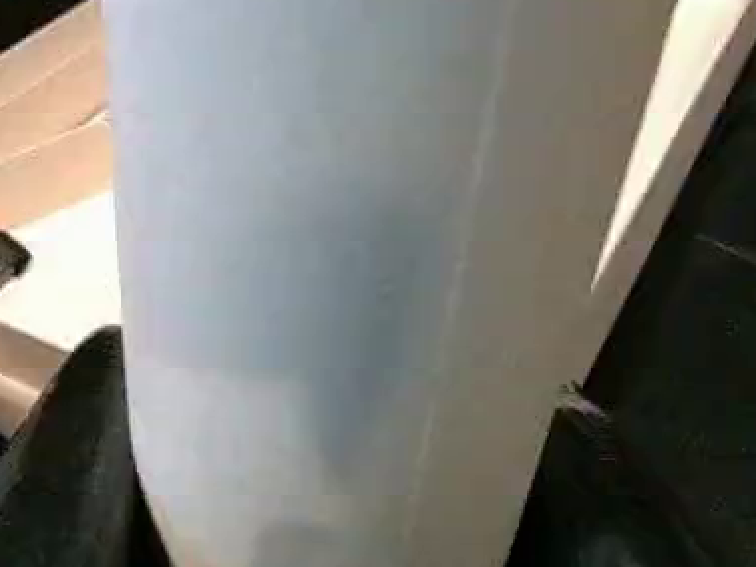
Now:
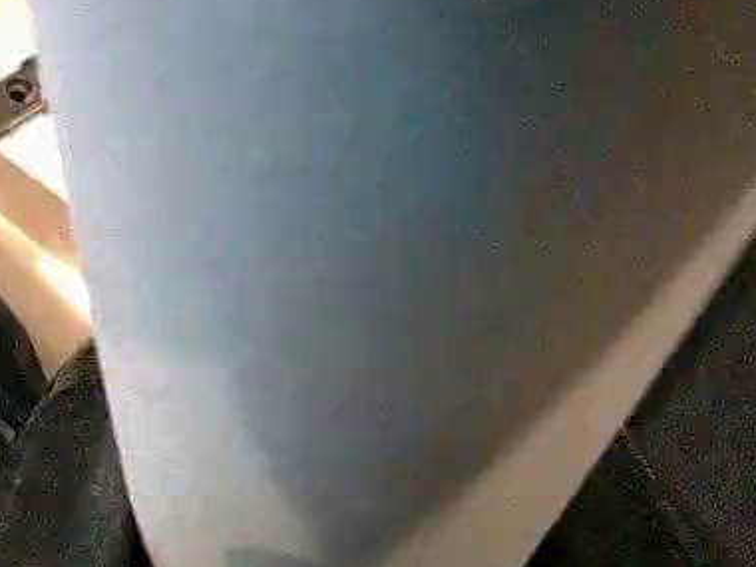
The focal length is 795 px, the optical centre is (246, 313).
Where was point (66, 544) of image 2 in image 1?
on the gripper
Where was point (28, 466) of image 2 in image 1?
on the gripper
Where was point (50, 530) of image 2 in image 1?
on the gripper
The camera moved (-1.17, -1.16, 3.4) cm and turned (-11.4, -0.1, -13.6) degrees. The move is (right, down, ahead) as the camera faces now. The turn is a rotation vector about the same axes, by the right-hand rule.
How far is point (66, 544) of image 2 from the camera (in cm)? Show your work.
In image 1: it moves with the camera, so can't triangulate
Estimated depth ~ 6.9 cm
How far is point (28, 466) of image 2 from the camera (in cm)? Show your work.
In image 1: it moves with the camera, so can't triangulate
Estimated depth ~ 7.6 cm
